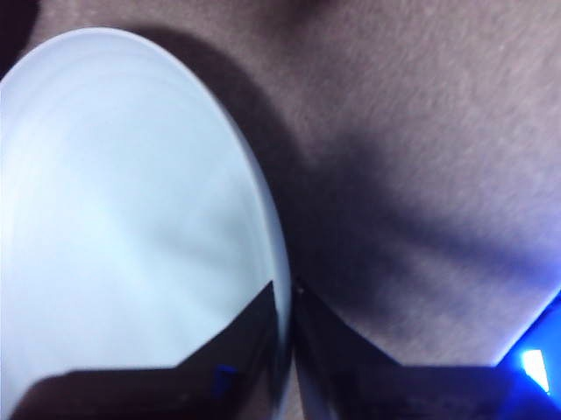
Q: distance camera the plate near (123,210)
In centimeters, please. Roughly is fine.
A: 18cm
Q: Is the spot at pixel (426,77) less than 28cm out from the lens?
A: yes
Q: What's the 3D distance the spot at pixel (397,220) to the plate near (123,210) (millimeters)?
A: 122mm
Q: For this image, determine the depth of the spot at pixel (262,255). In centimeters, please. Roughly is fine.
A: 15cm
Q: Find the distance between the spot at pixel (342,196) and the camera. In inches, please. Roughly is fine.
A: 6in
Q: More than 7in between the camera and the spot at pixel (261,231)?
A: no
